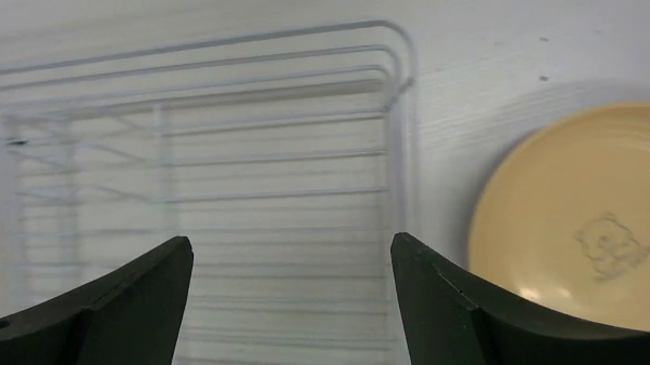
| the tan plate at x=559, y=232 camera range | 31 centimetres |
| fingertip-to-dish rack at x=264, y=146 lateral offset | left by 3 centimetres |
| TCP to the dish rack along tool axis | 18 centimetres |
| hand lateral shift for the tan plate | right by 19 centimetres |
